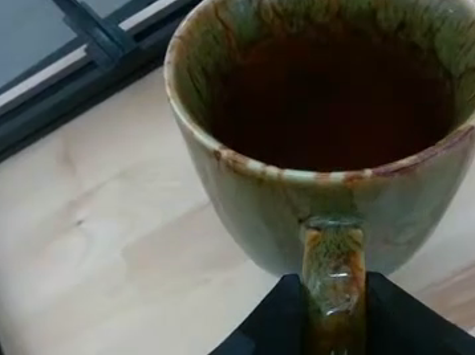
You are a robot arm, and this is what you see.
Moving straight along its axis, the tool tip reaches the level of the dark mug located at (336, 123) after 6.8cm.
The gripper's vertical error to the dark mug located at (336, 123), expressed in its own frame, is 3.4cm up.
